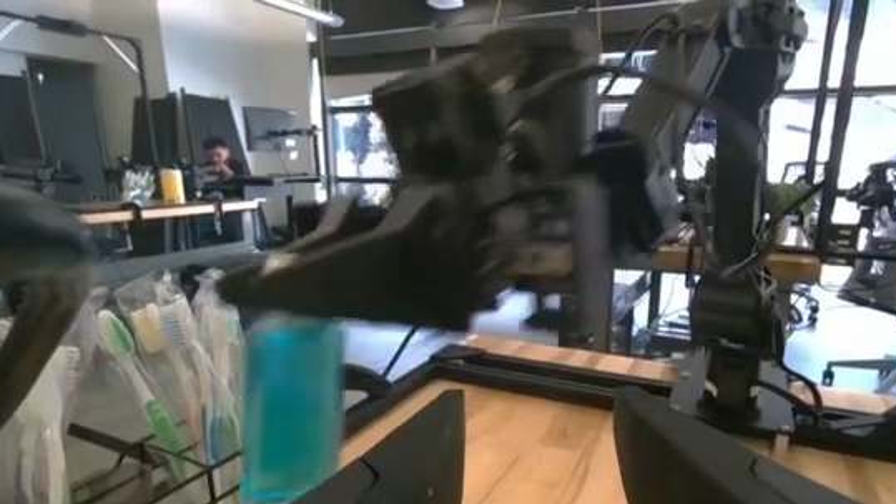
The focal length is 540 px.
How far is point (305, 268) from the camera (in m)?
0.181
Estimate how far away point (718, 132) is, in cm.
49.4
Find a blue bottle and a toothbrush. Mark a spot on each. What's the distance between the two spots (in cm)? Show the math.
Blue bottle: pixel (295, 371), depth: about 19.1 cm
Toothbrush: pixel (117, 341), depth: about 30.0 cm
Difference across the image: about 14.2 cm
Depth difference = 30.0 - 19.1 = 10.9 cm
Straight-line distance = sqrt(difference across the image^2 + depth difference^2) = sqrt(14.2^2 + 10.9^2) = 17.9 cm
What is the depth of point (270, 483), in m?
0.193
